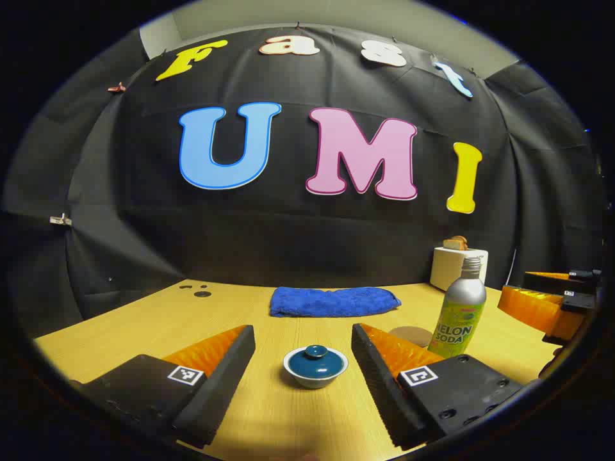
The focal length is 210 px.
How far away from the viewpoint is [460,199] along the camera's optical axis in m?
0.608

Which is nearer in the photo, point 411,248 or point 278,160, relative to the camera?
point 278,160

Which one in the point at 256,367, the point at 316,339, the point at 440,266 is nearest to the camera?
the point at 256,367

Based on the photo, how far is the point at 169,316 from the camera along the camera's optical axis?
336 mm

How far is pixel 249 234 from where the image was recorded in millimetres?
592

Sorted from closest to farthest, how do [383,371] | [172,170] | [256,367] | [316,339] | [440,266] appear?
[383,371] → [256,367] → [316,339] → [172,170] → [440,266]

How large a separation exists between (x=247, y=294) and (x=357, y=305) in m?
0.329

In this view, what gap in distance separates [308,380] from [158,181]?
0.694m

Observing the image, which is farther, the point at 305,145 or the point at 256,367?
the point at 305,145

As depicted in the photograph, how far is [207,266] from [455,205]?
3.013ft

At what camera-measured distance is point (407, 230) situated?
2.055 ft

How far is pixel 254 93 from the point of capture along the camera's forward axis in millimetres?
499

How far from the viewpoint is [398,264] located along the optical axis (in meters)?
0.651

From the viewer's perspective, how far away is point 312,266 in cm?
62.7

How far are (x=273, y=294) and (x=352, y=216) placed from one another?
352mm

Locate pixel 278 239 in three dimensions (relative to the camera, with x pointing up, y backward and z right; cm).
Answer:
(-3.2, -60.2, -8.5)

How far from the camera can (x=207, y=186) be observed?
0.533 meters

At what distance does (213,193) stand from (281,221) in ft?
0.752

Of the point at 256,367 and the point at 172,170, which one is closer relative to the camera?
the point at 256,367

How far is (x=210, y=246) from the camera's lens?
589mm

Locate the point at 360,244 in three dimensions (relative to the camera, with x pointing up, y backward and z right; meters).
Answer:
(-0.049, -0.624, 0.169)

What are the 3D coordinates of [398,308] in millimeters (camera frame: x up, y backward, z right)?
(-235, -463, 241)

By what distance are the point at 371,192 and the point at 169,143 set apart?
0.677 meters
